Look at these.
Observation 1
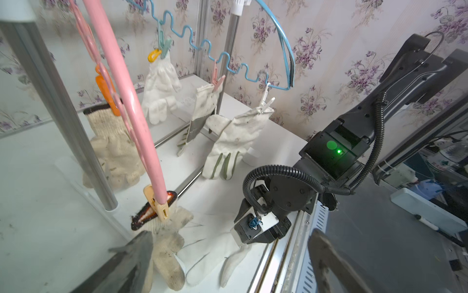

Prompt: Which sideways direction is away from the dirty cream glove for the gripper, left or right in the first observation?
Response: right

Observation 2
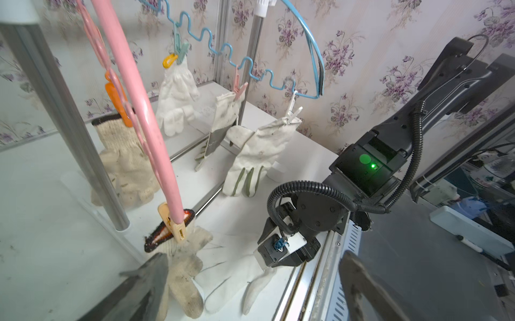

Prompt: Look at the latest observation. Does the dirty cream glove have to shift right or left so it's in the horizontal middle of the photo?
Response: right

